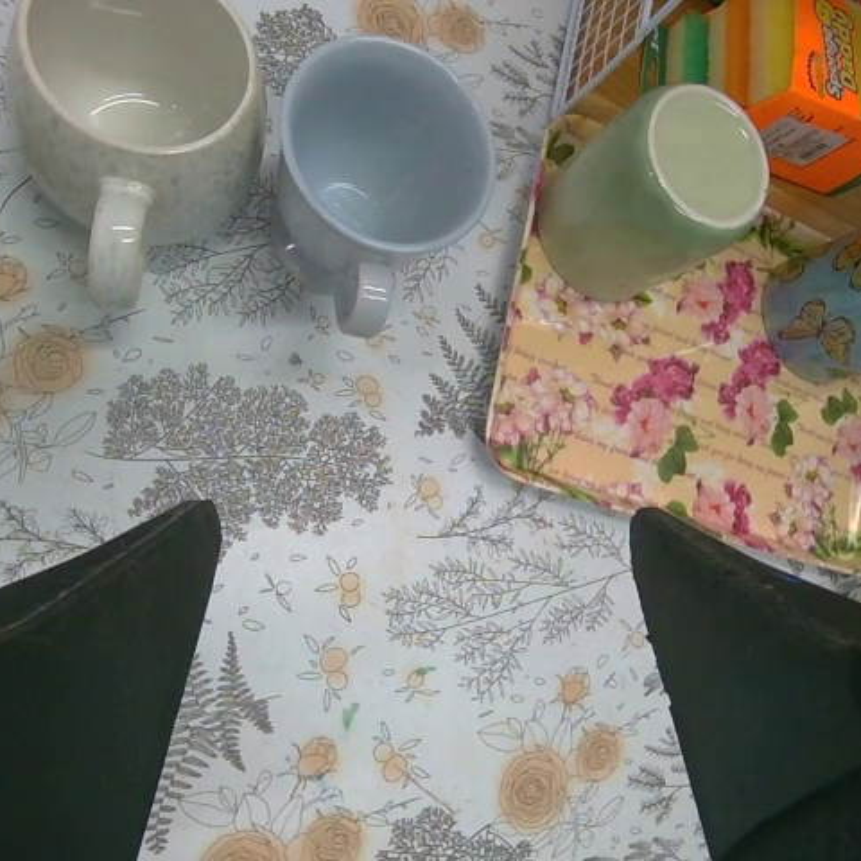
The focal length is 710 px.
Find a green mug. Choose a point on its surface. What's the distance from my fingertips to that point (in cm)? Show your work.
Where the fingertips would meet: at (422, 522), depth ~ 14.9 cm
Green mug: at (664, 189), depth ~ 31.4 cm
Forward = object depth - fingertip depth = 31.4 - 14.9 = 16.5 cm
Right of the fingertips ~ 10.7 cm
Down from the fingertips ~ -12.9 cm
Total distance = sqrt(forward**2 + right**2 + down**2) = sqrt(16.5**2 + 10.7**2 + (-12.9)**2) = 23.5 cm
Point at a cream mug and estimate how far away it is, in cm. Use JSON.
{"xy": [139, 99], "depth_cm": 32.4}
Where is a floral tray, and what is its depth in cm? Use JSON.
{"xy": [655, 399], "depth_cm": 40.7}
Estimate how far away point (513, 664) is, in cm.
36.2
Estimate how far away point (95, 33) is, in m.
0.278
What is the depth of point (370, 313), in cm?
26.9
